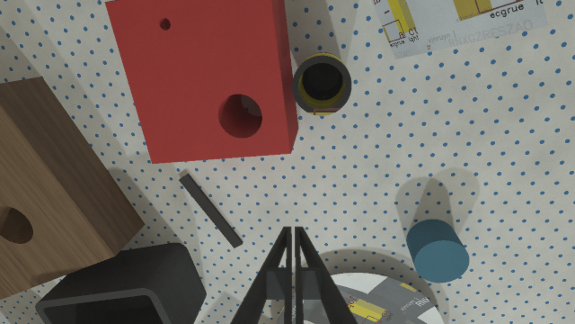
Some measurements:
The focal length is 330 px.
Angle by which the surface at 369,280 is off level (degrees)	20 deg
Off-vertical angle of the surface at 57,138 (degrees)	0 deg
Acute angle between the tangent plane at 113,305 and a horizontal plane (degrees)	2 deg
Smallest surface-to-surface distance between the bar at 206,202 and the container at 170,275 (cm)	4.5 centimeters
